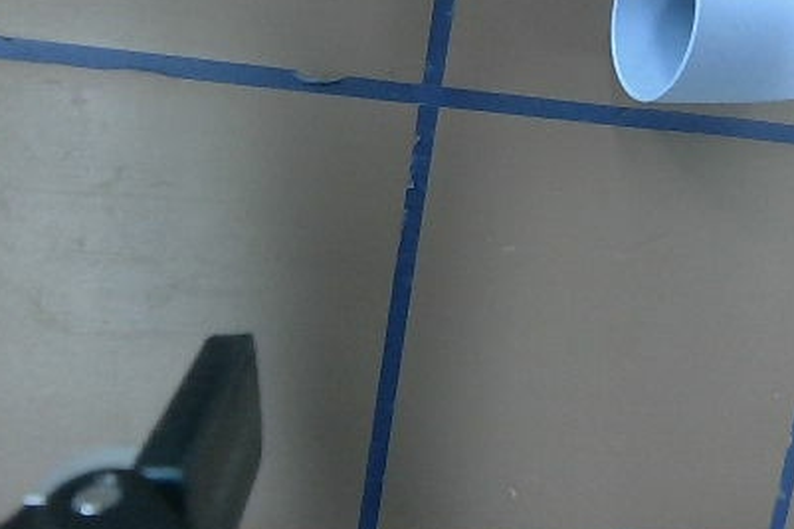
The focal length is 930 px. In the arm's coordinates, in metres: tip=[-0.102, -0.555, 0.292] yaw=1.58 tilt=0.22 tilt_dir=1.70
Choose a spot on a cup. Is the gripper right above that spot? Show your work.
Cup: pixel (721, 20)
Going straight down, the gripper lands at: (374, 103)
Error right in the image ≈ 0.140 m
Error up in the image ≈ 0.040 m
Image right, in the arm's axes = (cos(yaw), sin(yaw)) = (cos(1.58), sin(1.58)) = (-0.009, 1.000)
Image up, in the arm's axes = (-sin(yaw), cos(yaw)) = (-1.000, -0.009)
Move = error right × image right + error up × image up = 0.140 × (-0.009, 1.000) + 0.040 × (-1.000, -0.009) = (-0.041, 0.140) m
New position = tip + move = (-0.102, -0.555) + (-0.041, 0.140) = (-0.143, -0.415) m
Length of the move = √((-0.041)² + 0.140²) = 0.146 m
Lined up (within 0.02 m)? 0.146 ≥ 0.02, so no
